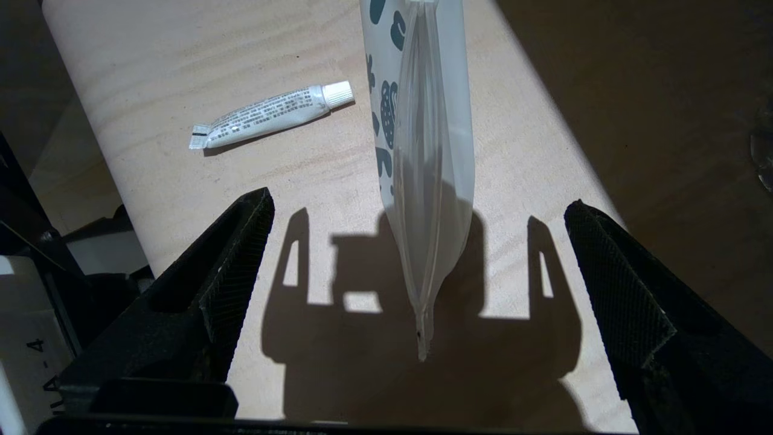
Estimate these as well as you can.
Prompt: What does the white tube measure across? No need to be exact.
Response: 14 millimetres

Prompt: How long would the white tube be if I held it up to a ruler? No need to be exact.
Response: 76 millimetres

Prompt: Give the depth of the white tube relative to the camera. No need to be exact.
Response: 170 millimetres

